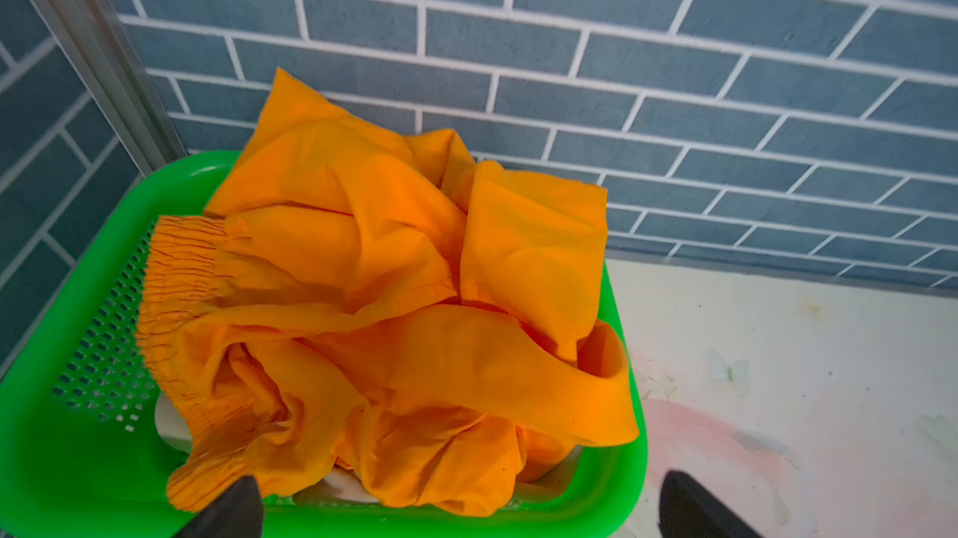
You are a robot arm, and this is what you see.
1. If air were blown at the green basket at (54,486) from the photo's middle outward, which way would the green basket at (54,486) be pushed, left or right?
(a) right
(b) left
(b)
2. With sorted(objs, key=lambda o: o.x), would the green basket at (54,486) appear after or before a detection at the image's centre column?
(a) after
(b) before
(b)
